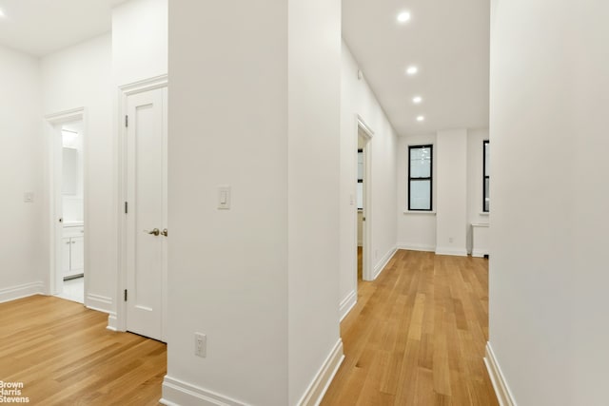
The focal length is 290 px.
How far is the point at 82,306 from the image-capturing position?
10.8 ft

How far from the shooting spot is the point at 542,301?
1189 mm

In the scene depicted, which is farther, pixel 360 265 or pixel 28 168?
pixel 360 265

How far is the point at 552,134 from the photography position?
1118 mm

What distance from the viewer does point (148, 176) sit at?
2.56 meters

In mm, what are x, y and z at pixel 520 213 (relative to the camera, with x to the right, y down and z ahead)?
(1101, 53, 1483)

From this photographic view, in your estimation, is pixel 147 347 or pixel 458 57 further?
pixel 458 57

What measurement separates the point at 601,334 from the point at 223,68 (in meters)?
1.80

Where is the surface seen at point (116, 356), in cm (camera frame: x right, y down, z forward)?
(-144, 118, 224)

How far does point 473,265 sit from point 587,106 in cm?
540

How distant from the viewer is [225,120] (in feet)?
5.06

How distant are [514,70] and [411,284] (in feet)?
10.8

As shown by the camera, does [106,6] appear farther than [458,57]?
No

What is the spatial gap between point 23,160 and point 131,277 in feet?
8.13

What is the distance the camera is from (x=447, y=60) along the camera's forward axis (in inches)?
137

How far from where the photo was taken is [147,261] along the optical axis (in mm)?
2543

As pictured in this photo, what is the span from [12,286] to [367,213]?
464 cm

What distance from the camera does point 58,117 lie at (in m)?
3.60

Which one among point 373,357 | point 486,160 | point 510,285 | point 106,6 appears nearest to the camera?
point 510,285

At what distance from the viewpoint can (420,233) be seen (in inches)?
287

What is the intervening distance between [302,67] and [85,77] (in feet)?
10.5

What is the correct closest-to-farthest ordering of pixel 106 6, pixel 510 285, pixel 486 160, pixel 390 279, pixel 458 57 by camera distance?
pixel 510 285 < pixel 106 6 < pixel 458 57 < pixel 390 279 < pixel 486 160

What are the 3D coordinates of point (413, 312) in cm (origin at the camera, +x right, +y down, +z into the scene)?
(119, 119, 318)
